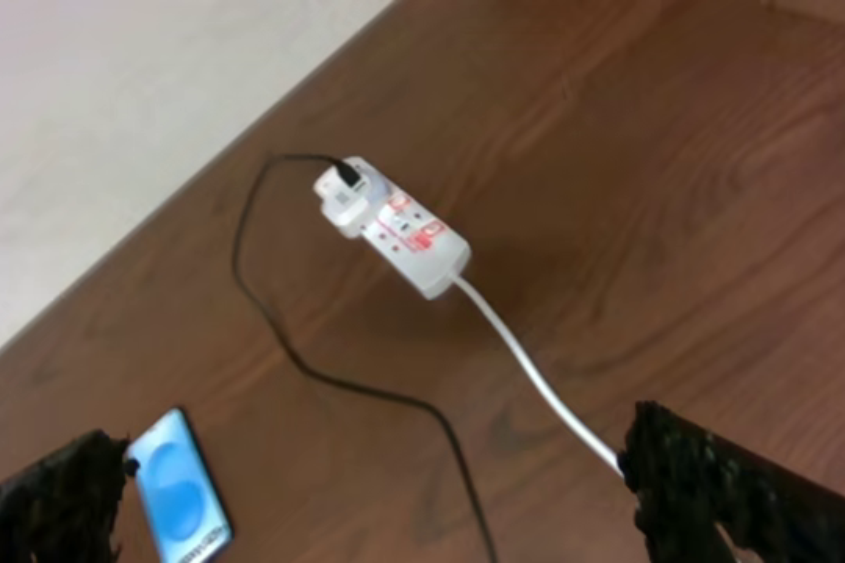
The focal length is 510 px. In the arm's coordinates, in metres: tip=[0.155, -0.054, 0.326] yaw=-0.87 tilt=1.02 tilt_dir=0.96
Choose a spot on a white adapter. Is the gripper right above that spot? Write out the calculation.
White adapter: at (371, 210)
Where the gripper would land: (535, 550)
Error right in the picture ≈ -0.106 m
Error up in the picture ≈ 0.308 m
Picture right, in the arm's axes = (cos(yaw), sin(yaw)) = (cos(-0.87), sin(-0.87)) = (0.645, -0.764)
Picture up, in the arm's axes = (-sin(yaw), cos(yaw)) = (0.764, 0.645)
Move = error right × picture right + error up × picture up = -0.106 × (0.645, -0.764) + 0.308 × (0.764, 0.645) = (0.167, 0.280) m
Target = tip + move = (0.155, -0.054) + (0.167, 0.280) = (0.322, 0.226) m
Length of the move = √(0.167² + 0.280²) = 0.326 m
Lined up (within 0.02 m)? 0.326 ≥ 0.02, so no
